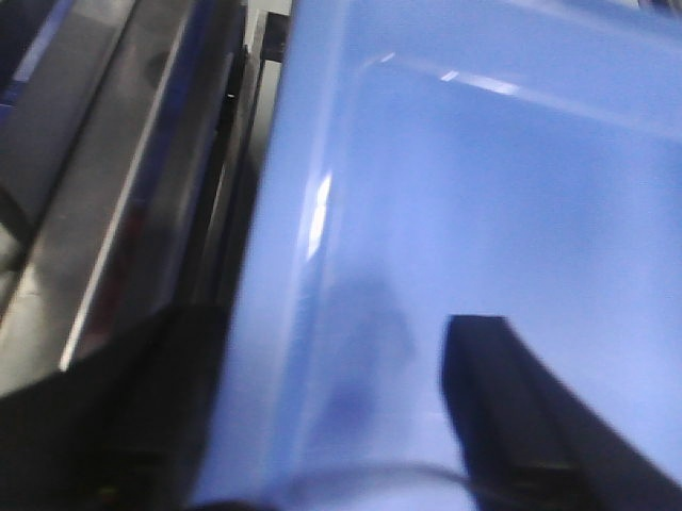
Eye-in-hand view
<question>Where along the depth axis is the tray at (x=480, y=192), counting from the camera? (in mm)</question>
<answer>225 mm</answer>
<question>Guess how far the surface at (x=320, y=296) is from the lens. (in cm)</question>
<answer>19.8 cm</answer>
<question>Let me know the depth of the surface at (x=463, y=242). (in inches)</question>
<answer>8.5 in</answer>
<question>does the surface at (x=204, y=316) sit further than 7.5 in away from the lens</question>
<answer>No</answer>
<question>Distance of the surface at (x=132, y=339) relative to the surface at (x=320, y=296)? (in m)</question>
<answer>0.111 m</answer>
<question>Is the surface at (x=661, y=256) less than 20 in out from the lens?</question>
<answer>Yes</answer>
